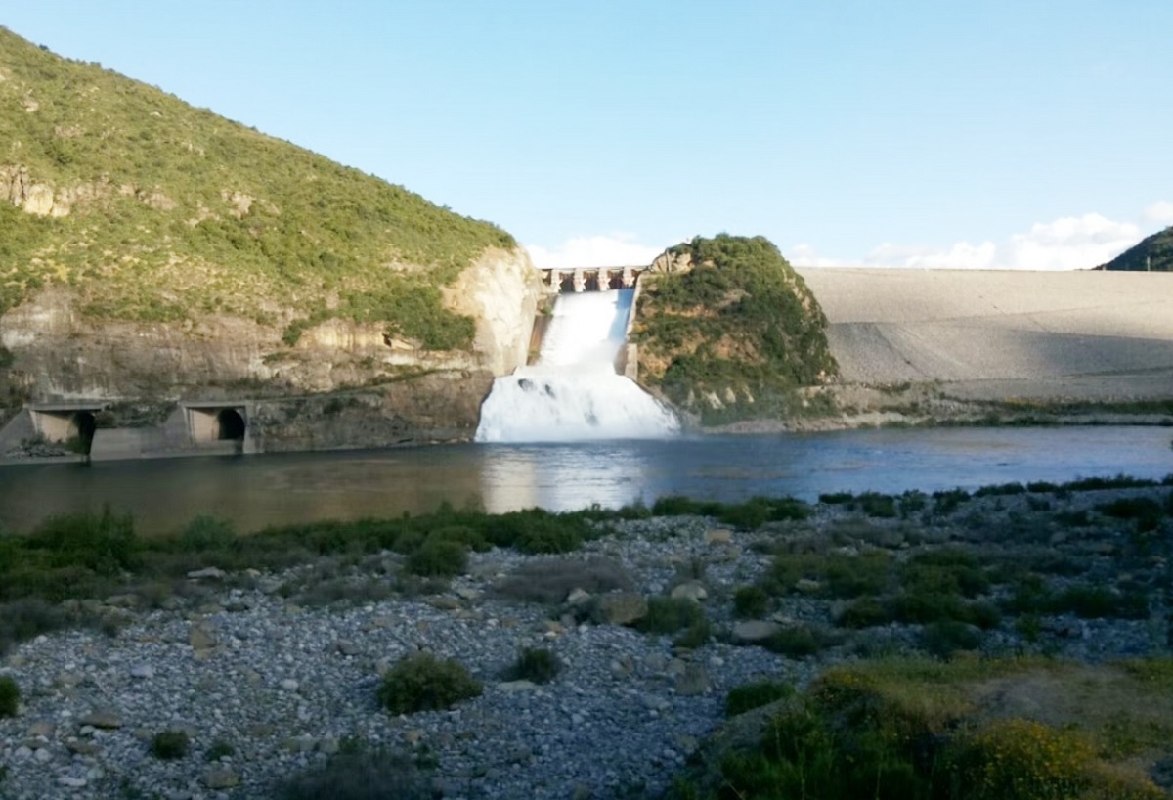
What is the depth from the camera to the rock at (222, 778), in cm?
935.9
